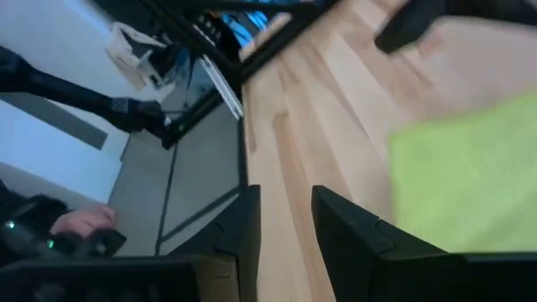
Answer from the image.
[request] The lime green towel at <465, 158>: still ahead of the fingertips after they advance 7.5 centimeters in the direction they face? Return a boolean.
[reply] true
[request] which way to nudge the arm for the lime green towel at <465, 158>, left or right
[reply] right
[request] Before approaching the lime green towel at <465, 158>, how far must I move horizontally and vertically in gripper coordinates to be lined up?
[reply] right: 16.0 centimeters, down: 3.3 centimeters
